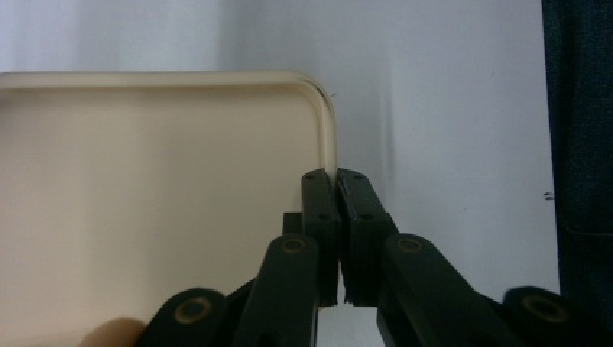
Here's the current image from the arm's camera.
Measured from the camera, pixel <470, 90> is 13.0 centimeters away.
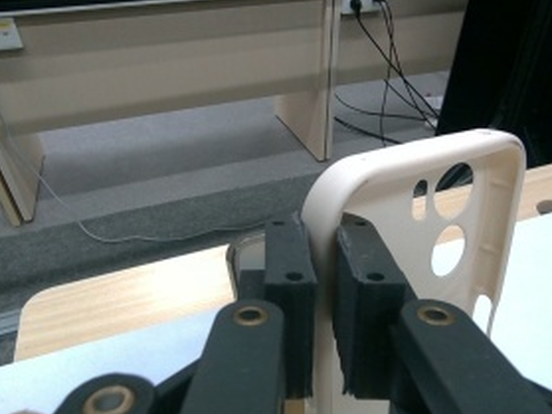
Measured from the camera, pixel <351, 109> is 226.3 centimeters away.
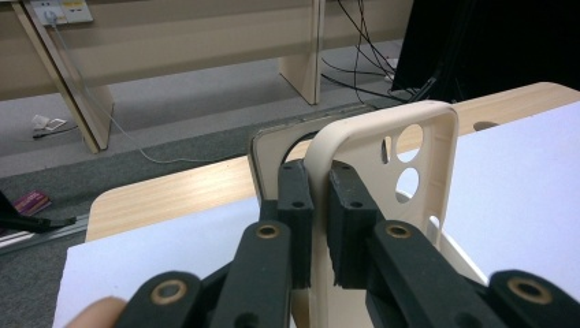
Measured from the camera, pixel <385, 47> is 188.1 centimeters away.
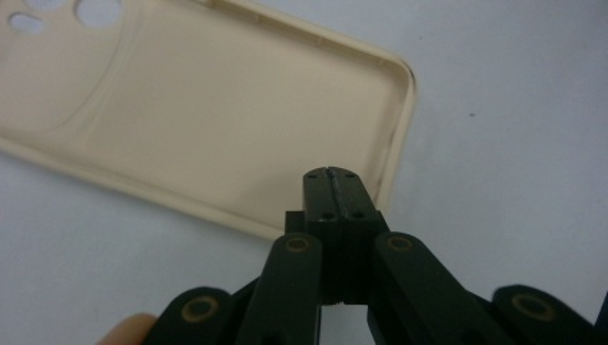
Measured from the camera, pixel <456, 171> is 12.9 centimeters away.
